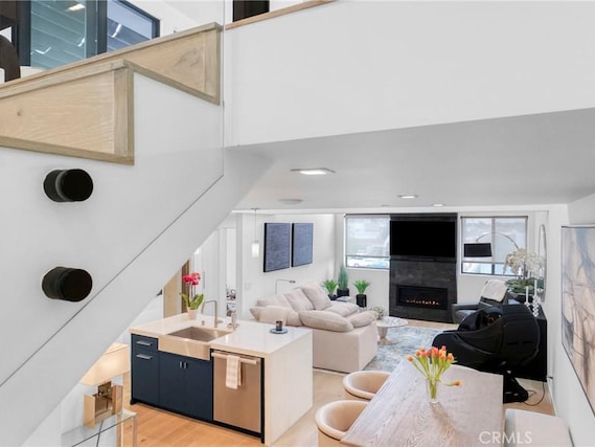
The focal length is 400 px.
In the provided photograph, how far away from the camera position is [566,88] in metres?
0.75

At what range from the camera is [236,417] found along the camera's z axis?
4.13m

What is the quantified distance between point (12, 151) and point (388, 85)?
735mm

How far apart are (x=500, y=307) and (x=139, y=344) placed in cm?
489

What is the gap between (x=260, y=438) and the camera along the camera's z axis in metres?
4.00

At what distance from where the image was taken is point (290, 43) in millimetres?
1025

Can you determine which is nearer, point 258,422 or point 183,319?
point 258,422

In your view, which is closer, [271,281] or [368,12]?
[368,12]

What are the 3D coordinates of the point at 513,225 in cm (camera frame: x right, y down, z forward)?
(456, 5, 847)

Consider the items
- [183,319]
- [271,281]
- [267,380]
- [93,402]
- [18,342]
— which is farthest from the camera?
[271,281]

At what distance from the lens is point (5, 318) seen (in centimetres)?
65

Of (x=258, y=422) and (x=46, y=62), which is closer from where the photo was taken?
(x=46, y=62)

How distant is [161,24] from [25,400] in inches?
181

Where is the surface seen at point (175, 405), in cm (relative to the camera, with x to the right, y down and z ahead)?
(-137, 204, 452)

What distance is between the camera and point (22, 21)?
2.68 m

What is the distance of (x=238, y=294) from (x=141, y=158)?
613cm

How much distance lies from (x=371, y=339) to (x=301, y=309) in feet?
4.49

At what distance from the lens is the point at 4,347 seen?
659mm

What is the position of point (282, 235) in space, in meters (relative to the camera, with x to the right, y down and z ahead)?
(-0.29, 0.23, 7.89)

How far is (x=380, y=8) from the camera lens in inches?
35.8

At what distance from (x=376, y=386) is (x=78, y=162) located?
3.74 meters

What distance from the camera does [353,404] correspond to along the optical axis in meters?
3.29

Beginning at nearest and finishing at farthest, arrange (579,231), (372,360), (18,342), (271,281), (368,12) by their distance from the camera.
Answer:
(18,342) → (368,12) → (579,231) → (372,360) → (271,281)
